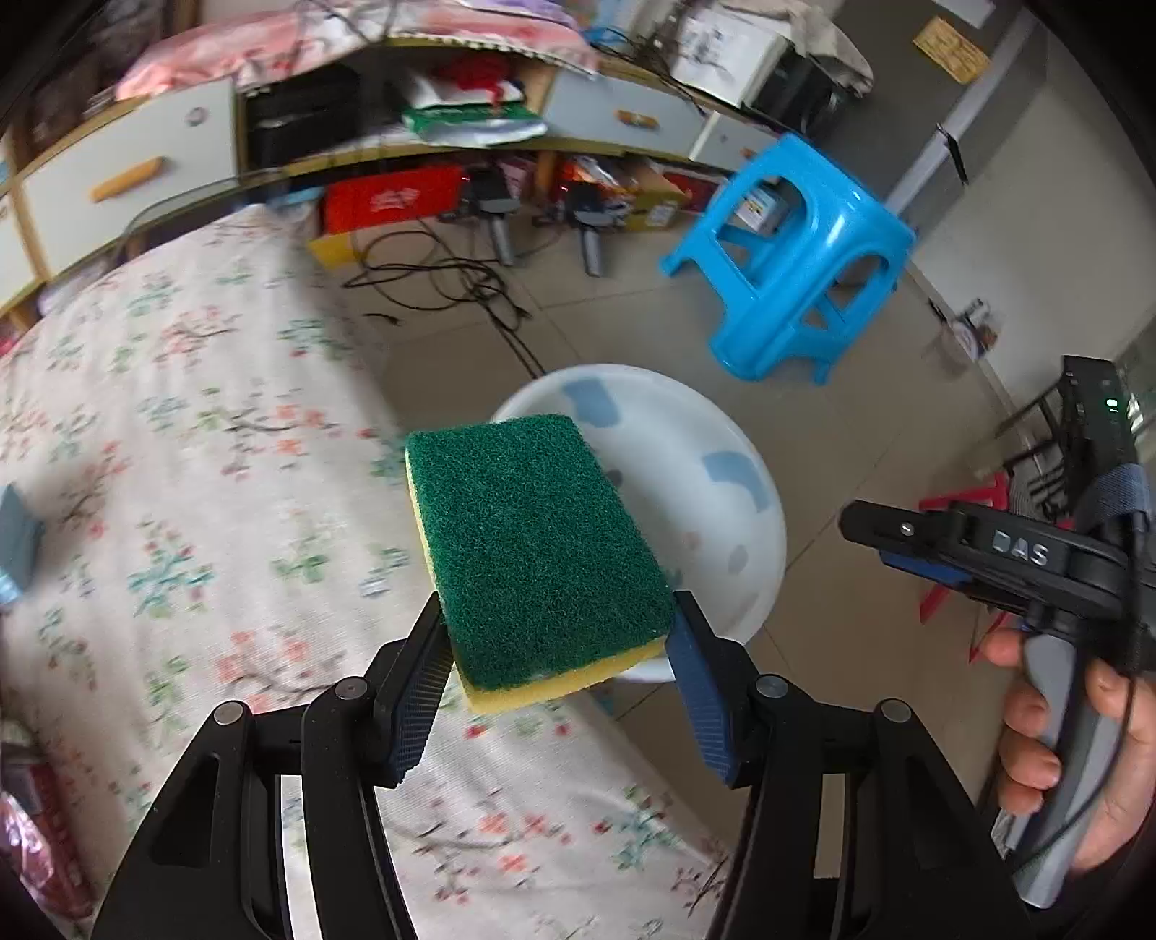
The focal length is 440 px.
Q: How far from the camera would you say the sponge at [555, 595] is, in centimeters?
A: 10.9 centimeters
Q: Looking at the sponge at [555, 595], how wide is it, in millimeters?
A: 58 millimeters
